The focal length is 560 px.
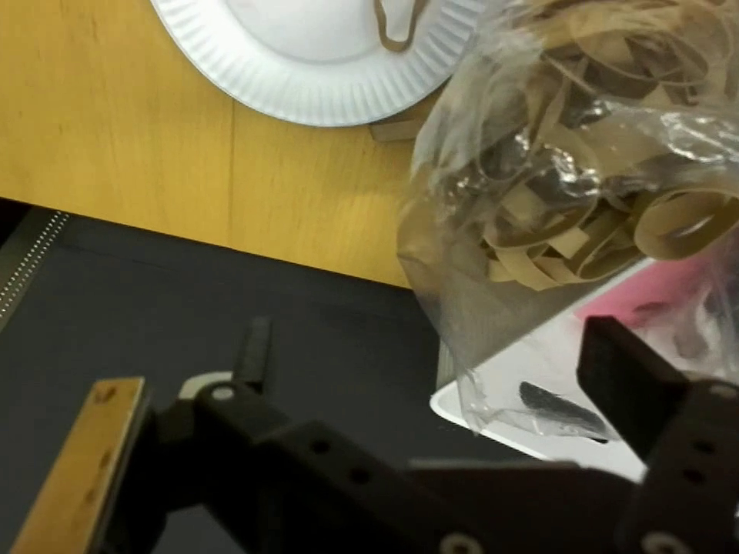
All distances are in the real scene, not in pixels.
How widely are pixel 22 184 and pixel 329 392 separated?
363 mm

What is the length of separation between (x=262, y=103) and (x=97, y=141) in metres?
0.172

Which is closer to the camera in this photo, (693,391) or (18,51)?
(693,391)

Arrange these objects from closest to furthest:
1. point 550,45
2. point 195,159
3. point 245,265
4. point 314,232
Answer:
point 550,45, point 195,159, point 314,232, point 245,265

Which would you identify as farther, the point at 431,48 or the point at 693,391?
the point at 431,48

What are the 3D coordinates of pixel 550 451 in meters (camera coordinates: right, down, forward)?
(0.145, 0.140, 0.466)

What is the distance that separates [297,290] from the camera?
58.2 centimetres

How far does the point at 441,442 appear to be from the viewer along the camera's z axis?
539 millimetres

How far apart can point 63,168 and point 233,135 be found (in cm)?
18.3

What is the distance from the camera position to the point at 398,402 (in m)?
0.550

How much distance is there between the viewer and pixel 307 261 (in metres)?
0.558

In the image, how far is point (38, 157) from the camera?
503mm

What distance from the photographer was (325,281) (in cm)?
58.0

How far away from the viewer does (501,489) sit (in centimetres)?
9.2

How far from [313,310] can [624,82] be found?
1.339ft

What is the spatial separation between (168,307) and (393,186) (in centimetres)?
26.3

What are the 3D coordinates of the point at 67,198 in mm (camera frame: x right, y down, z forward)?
(-299, -78, 539)

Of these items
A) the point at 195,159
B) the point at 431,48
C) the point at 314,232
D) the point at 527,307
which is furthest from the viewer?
the point at 314,232

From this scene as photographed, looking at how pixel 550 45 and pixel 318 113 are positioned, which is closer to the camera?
pixel 550 45

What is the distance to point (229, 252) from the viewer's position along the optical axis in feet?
1.885

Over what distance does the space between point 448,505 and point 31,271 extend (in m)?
0.601

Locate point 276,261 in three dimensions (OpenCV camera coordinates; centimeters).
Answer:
(-9.6, -1.6, 57.5)

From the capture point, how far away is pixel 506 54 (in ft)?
0.706
